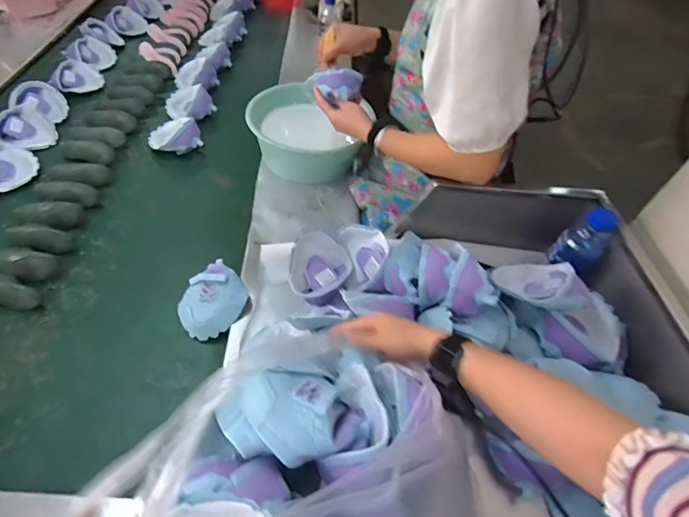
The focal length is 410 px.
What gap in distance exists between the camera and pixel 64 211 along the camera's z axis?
850 mm

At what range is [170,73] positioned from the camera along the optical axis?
1.338 m

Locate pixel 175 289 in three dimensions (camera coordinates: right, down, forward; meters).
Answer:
(-0.327, 0.061, 0.783)

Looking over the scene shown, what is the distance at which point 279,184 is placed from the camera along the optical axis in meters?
1.016

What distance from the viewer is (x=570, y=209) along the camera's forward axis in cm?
82.8

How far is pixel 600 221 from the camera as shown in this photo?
742 mm

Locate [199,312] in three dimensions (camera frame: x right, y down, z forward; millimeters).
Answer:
(-267, 98, 744)

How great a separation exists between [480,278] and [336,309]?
0.770 ft

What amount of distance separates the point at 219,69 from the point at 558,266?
119.5 centimetres

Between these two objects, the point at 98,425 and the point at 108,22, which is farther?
the point at 108,22

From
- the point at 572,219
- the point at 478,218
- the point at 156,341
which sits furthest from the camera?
the point at 478,218

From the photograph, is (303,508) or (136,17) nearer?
(303,508)

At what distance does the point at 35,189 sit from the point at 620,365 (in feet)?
3.960

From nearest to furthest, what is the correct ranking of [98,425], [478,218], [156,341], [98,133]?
[98,425], [156,341], [478,218], [98,133]

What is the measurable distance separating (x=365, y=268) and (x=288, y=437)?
403 mm

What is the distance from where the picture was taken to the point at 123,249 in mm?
827

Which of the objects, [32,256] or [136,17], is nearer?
[32,256]

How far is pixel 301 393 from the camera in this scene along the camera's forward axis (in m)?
0.450

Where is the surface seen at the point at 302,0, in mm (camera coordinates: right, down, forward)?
(-190, -1153, 1840)

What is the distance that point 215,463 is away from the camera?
0.417m

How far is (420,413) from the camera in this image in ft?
1.405

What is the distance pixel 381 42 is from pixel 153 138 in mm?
632

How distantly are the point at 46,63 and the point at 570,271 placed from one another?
5.021ft
